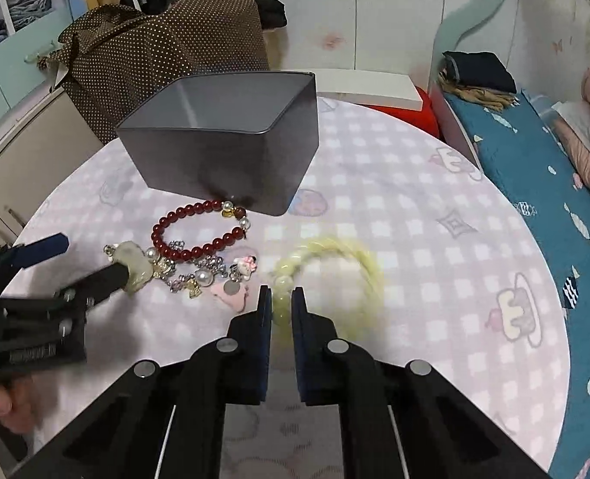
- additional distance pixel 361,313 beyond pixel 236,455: 42 mm
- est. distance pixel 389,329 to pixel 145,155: 209 mm
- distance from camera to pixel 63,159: 577 mm
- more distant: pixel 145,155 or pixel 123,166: pixel 123,166
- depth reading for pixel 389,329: 134 mm
